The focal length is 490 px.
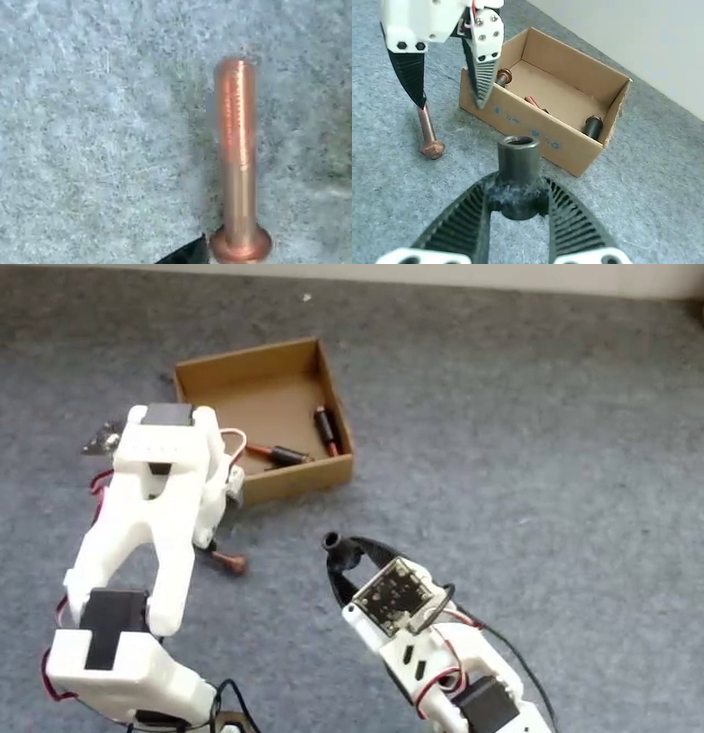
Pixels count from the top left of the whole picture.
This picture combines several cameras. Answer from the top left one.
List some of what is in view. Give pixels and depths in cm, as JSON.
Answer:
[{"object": "copper bolt", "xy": [236, 154], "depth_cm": 14.1}]

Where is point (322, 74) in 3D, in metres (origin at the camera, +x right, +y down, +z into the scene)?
(0.042, -0.017, 0.138)

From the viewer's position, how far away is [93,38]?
152 millimetres

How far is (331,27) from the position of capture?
0.133 metres

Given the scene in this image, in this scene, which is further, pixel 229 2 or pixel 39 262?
pixel 39 262

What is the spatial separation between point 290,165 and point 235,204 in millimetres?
22

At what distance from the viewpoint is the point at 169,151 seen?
160 mm

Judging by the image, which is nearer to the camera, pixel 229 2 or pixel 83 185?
pixel 229 2

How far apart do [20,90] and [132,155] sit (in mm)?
41

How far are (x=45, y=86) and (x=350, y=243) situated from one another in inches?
4.39

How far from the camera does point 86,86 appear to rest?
15.9 centimetres

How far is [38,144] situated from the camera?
171 mm

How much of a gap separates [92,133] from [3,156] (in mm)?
35

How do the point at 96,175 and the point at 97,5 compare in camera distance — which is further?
the point at 96,175

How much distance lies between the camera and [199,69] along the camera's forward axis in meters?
0.147

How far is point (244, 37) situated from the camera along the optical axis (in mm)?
140

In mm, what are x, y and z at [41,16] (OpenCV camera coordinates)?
(-39, -34, 154)

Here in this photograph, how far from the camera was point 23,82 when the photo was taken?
0.538 feet
